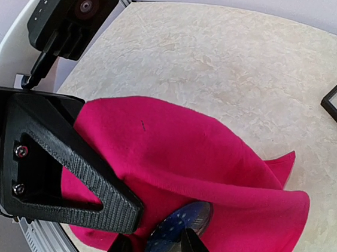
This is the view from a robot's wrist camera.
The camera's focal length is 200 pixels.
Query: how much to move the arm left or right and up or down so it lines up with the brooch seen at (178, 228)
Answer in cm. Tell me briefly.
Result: About 1.1 cm right and 1.1 cm up.
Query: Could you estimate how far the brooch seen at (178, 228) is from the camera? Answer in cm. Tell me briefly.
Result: Depth: 8.6 cm.
